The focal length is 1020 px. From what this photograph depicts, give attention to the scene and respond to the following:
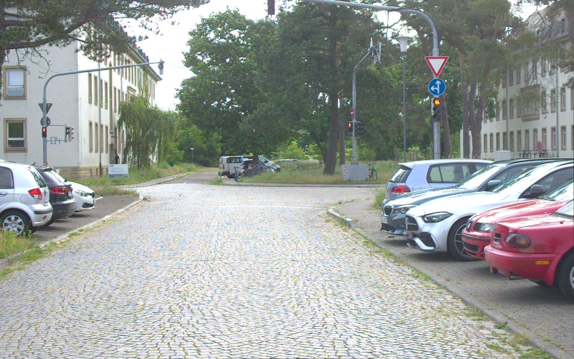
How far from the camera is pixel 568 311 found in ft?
34.2

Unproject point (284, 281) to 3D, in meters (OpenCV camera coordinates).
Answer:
(-0.01, 1.28, 12.49)

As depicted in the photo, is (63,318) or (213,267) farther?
(213,267)

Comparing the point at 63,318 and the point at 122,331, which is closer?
the point at 122,331

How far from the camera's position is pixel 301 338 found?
871cm

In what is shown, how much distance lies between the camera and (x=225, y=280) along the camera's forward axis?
12.5m

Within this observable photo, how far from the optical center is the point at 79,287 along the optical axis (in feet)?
39.4

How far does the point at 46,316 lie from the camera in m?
10.1

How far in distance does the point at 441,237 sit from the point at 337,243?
3.56m

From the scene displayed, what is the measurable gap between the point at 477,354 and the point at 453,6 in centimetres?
4981

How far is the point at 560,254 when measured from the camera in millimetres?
10632

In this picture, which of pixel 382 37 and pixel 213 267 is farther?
pixel 382 37

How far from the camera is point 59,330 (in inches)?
357

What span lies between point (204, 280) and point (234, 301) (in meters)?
1.81

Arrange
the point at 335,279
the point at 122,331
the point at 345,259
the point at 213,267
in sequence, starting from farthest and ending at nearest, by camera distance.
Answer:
the point at 345,259 → the point at 213,267 → the point at 335,279 → the point at 122,331

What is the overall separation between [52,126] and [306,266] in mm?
56350

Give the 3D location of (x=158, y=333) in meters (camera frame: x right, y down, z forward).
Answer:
(-1.08, 1.34, 8.78)

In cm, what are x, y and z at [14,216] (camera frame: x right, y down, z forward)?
(-513, 76, 1943)

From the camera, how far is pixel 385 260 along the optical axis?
51.7 ft

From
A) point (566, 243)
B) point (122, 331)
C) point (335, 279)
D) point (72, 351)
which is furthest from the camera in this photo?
point (335, 279)

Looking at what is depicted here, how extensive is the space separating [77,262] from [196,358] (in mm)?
7894

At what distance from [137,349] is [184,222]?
51.4 ft

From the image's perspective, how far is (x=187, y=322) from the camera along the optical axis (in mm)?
9351
